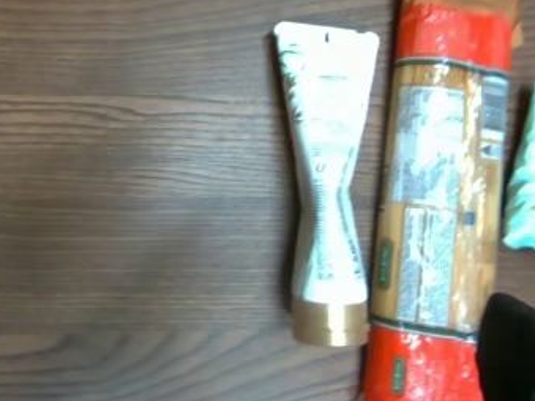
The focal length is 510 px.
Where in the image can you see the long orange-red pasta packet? <437, 188>
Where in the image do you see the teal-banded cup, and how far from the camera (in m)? Not in view
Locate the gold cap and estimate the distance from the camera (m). <330, 324>, 0.310 m
